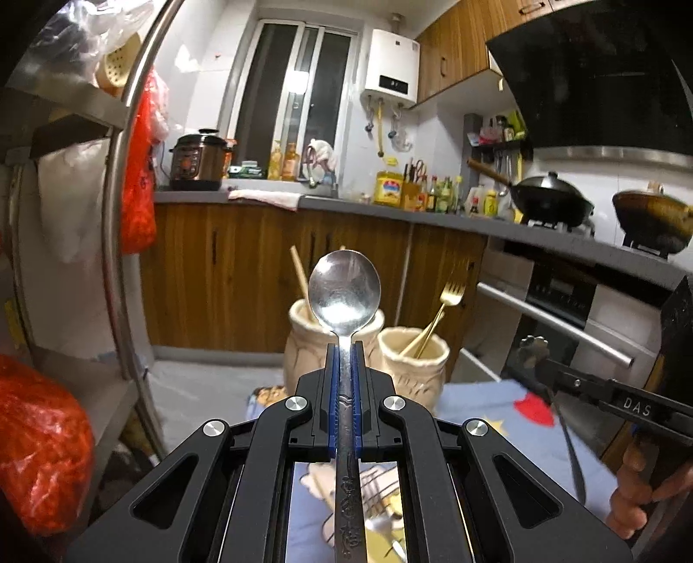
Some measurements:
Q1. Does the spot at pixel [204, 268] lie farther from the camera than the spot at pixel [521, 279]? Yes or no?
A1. yes

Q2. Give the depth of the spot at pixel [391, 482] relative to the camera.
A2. 21.4 cm

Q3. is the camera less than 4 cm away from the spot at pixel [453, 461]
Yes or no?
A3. no

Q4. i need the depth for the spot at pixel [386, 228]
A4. 114.4 cm

